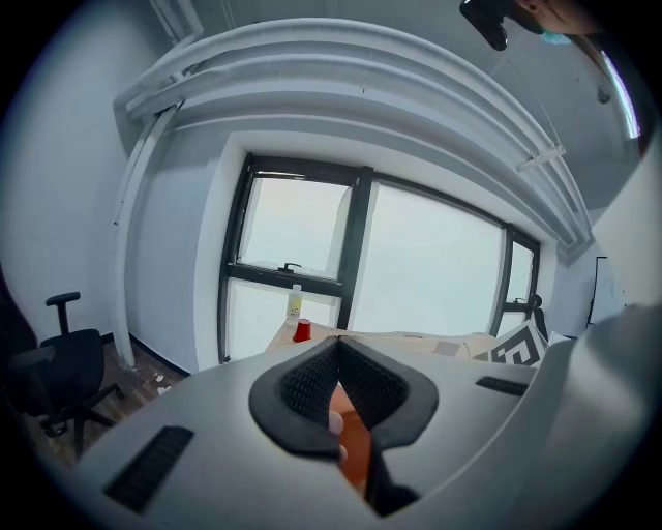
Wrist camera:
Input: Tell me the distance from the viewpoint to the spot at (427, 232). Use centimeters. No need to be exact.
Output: 111 centimeters
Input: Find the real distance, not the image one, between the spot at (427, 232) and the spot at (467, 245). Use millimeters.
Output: 452 millimeters
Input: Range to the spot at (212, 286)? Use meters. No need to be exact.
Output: 0.89 meters
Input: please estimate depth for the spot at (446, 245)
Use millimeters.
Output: 1122 millimeters
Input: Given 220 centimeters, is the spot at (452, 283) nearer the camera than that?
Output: yes
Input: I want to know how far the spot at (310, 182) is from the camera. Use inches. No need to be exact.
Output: 42 inches
